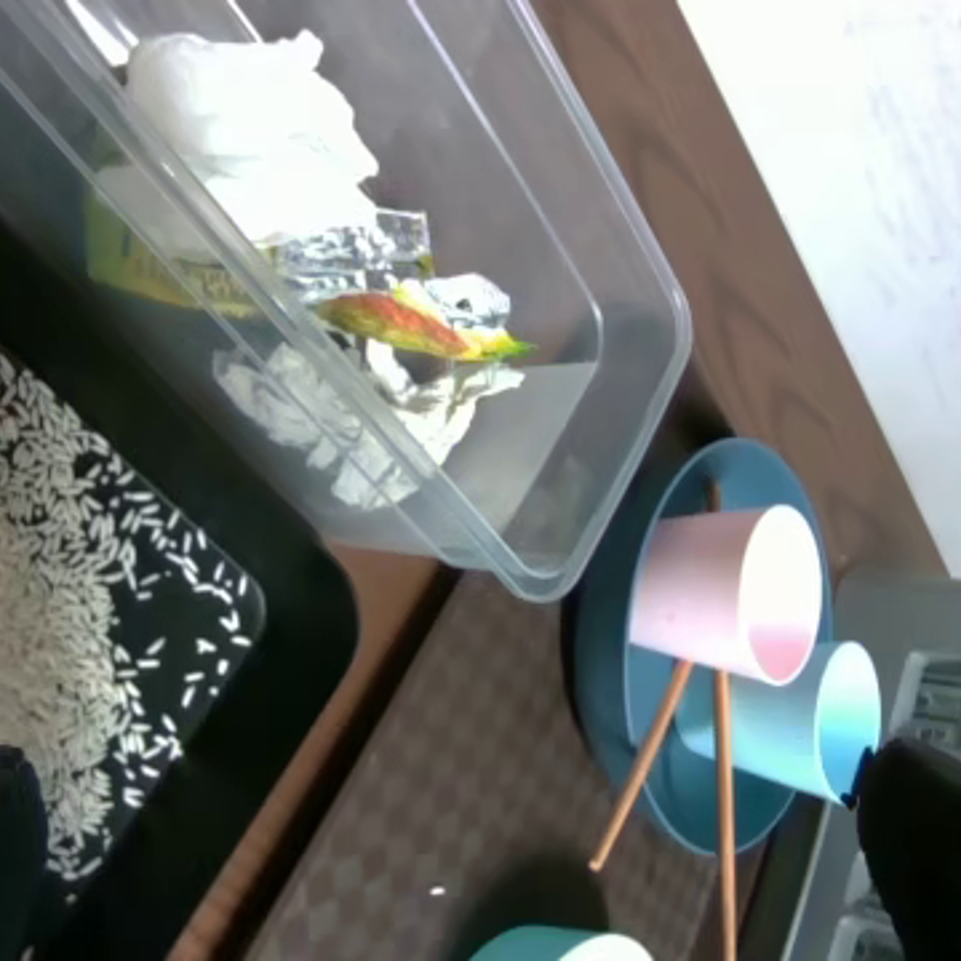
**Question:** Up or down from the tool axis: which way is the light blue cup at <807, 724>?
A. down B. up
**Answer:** A

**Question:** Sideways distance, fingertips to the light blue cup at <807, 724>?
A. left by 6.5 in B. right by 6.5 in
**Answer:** B

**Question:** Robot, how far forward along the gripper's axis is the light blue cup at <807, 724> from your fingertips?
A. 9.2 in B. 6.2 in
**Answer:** A

